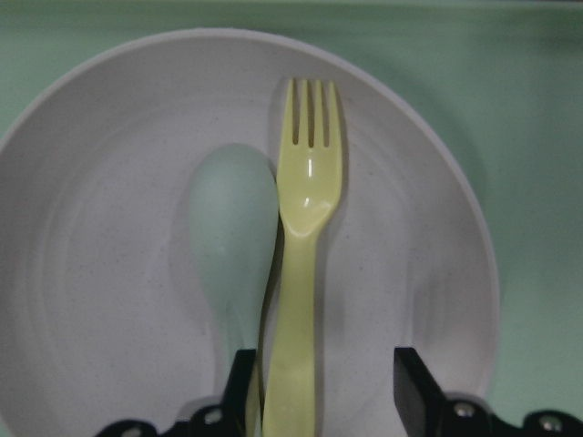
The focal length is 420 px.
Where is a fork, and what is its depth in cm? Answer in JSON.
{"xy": [311, 163], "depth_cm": 16.0}
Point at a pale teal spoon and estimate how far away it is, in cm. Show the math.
Pixel: (233, 191)
Opposite edges: (194, 257), (271, 257)
Size in pixels = 271 − 194 = 77 px
Physical size ≈ 3.2 cm
Depth = focal length × physical size / size in pixels = 420 × 3.2 / 77 = 17.5 cm
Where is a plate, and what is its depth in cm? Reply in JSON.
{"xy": [110, 339], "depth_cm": 18.7}
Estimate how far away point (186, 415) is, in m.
0.187
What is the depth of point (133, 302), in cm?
18.4
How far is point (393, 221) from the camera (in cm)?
16.7
